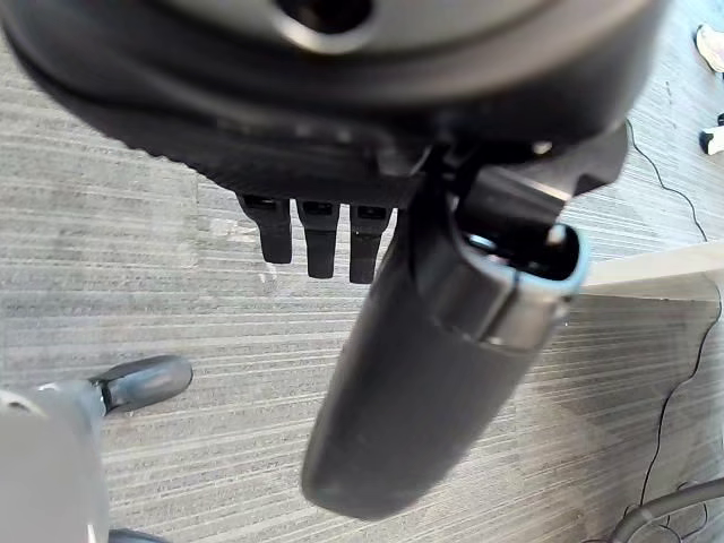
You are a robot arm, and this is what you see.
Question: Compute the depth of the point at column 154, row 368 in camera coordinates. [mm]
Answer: It's about 541 millimetres away.

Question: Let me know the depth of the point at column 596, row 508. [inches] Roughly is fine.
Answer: Approximately 40 inches.

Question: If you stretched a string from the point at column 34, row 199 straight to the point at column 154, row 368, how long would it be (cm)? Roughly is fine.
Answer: Straight line: 32 centimetres.

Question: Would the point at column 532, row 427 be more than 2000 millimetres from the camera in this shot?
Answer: no

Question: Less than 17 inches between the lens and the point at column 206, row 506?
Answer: no

